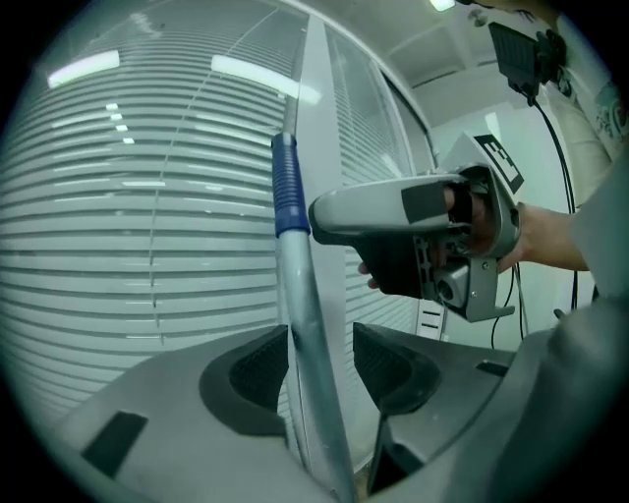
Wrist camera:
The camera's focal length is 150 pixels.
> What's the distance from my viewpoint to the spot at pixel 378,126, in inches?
The camera is 16.6in from the spot at pixel 378,126.
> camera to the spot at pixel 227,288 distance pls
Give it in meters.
About 0.156m.
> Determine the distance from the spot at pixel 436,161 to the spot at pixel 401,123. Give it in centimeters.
96.4cm
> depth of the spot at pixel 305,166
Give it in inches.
8.7in.
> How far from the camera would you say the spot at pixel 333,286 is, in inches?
9.4in, roughly.
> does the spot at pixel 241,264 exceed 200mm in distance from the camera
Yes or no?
No
